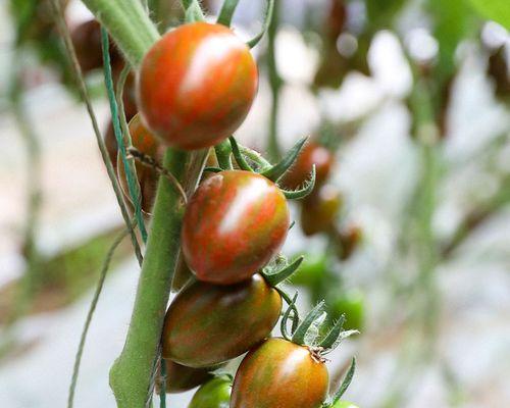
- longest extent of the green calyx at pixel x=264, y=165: 0.032 m
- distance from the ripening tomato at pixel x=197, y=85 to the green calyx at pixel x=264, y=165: 0.054 m
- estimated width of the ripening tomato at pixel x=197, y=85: 0.035 m
